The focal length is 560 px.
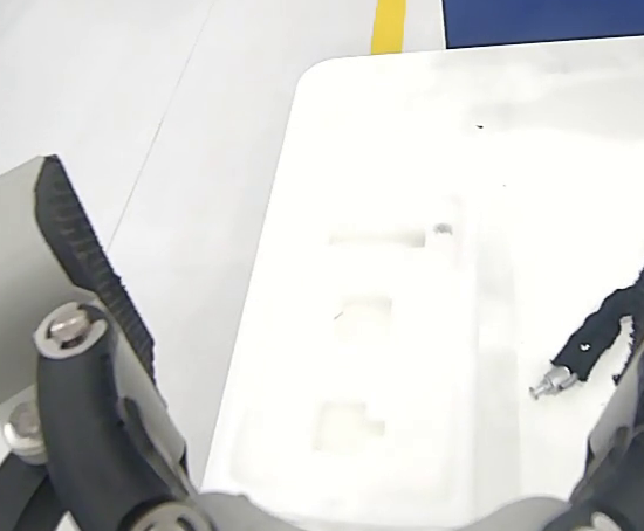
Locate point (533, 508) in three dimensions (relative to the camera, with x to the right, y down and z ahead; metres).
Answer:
(0.024, 0.028, 0.067)

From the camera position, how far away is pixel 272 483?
1.449 feet

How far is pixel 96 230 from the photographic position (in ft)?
4.95

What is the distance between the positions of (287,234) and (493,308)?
209mm

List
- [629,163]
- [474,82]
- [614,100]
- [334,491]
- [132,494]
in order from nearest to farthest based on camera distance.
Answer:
1. [132,494]
2. [334,491]
3. [629,163]
4. [614,100]
5. [474,82]

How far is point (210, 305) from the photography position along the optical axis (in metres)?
1.31

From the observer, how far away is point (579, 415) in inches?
17.49

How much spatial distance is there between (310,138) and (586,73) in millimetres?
346

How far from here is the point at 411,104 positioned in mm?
665

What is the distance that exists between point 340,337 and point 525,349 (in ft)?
0.52

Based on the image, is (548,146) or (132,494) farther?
(548,146)

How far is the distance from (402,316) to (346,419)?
0.10 metres

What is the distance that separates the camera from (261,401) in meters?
0.48

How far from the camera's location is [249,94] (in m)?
1.66

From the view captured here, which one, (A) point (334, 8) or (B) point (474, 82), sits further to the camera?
(A) point (334, 8)

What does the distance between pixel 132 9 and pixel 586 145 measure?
77.78 inches

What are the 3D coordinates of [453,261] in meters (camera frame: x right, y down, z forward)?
(0.118, -0.003, 0.503)

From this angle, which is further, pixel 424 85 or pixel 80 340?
pixel 424 85

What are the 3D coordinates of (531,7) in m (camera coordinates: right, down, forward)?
(0.279, -0.344, 0.690)

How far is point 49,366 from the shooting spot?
0.284 feet

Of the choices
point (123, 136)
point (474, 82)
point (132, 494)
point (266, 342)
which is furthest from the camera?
point (123, 136)

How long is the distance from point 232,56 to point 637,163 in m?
1.49

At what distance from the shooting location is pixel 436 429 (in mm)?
431
